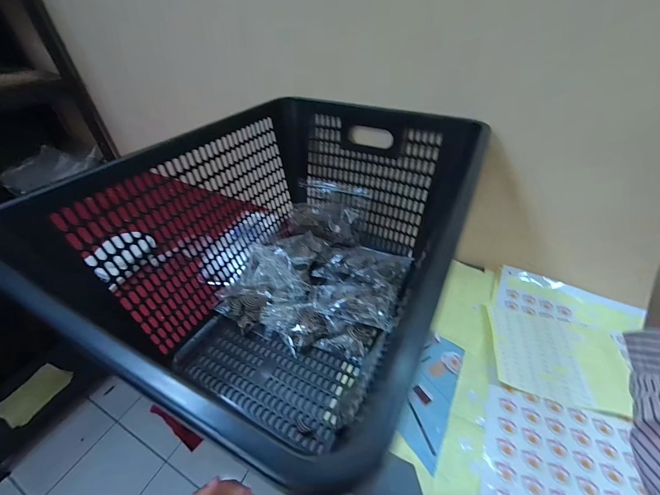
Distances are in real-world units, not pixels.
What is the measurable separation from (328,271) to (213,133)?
33.3 centimetres

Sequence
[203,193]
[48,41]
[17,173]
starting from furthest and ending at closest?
[17,173], [48,41], [203,193]

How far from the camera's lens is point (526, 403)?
16.93 inches

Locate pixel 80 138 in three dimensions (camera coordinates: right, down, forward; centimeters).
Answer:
(-109.5, -47.8, 125.6)

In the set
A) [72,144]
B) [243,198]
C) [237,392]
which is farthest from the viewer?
[72,144]

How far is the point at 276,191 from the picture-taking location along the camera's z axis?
662 millimetres

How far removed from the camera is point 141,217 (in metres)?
0.414

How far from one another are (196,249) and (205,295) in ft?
0.300

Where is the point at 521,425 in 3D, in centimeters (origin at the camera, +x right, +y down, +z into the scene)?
(27.2, 25.4, 40.7)

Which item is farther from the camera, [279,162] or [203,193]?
[279,162]

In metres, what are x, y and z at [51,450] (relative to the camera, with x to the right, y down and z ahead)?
(-1.146, 0.835, 1.180)

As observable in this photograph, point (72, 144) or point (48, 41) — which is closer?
point (48, 41)

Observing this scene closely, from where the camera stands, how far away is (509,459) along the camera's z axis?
37.6 cm

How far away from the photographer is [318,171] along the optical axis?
2.221 ft

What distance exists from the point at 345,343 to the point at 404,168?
0.358 metres

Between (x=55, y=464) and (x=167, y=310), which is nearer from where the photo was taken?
(x=167, y=310)

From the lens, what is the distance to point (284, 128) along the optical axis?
0.633 meters

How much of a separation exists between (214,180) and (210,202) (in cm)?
4.1

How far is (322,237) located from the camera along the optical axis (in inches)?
27.64

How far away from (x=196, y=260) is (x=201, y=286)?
0.050m

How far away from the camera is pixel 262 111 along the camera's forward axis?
0.578 metres

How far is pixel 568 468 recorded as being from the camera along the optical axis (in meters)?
0.367

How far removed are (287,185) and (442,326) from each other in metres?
0.459
